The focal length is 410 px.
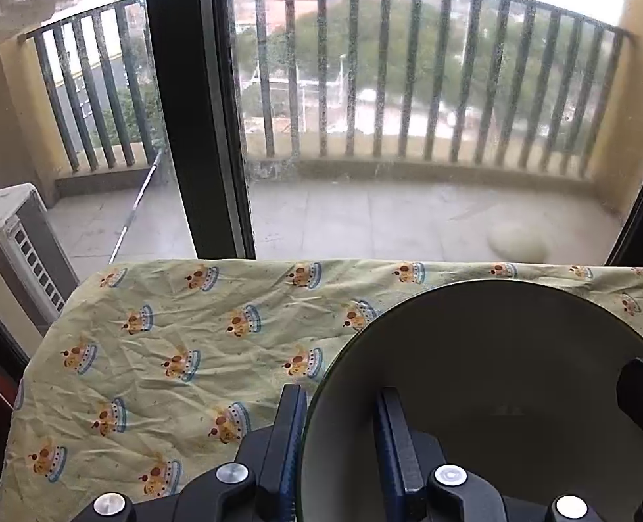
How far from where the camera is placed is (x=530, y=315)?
0.398 feet

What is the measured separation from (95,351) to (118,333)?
32mm

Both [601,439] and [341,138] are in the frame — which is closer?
[601,439]

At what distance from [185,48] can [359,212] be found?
376mm

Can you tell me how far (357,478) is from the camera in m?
0.097

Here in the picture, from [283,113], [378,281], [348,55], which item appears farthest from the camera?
[283,113]

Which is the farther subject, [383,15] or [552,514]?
[383,15]

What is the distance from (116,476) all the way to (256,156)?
47.7 cm

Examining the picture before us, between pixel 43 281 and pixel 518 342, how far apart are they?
161.6 centimetres

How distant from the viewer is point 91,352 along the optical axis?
0.361 meters

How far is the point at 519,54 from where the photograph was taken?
470 mm

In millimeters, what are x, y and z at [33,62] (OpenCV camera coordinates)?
(-1611, -1143, 1635)

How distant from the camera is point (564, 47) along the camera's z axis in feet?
1.471

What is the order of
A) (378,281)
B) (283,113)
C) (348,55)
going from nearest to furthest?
(378,281), (348,55), (283,113)

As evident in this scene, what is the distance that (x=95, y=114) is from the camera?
1934 millimetres

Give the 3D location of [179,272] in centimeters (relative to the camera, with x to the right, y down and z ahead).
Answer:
(-16.6, 1.2, 45.2)

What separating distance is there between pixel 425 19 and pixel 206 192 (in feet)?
1.273

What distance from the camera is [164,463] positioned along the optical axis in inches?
11.11

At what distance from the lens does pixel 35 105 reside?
5.764ft

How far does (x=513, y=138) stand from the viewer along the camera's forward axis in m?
0.556

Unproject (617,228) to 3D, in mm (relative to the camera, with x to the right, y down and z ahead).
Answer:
(579, -77, 642)

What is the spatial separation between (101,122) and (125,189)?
0.433 meters

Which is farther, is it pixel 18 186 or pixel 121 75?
pixel 121 75
